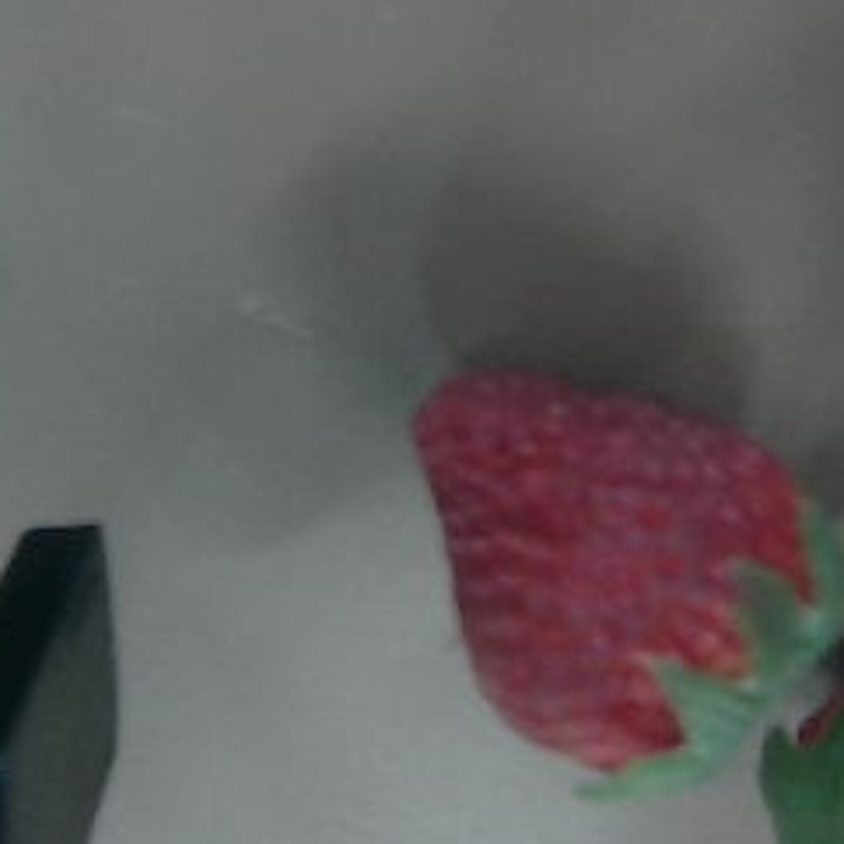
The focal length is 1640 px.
1. How wide must the gripper open to fit around the red strawberry at 649,572 in cm?
2.9 cm
